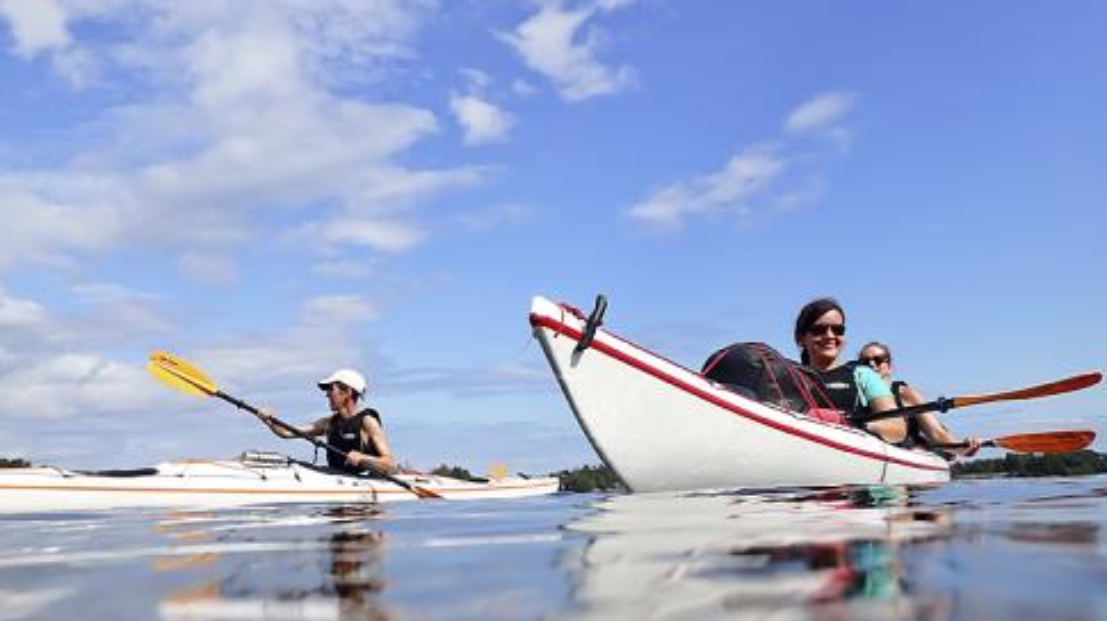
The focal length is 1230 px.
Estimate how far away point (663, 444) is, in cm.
419.3
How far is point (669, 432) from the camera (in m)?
4.174
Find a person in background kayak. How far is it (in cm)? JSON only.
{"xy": [841, 373], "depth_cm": 462.8}
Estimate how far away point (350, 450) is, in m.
5.415
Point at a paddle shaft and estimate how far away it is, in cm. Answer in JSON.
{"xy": [989, 398], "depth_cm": 472.0}
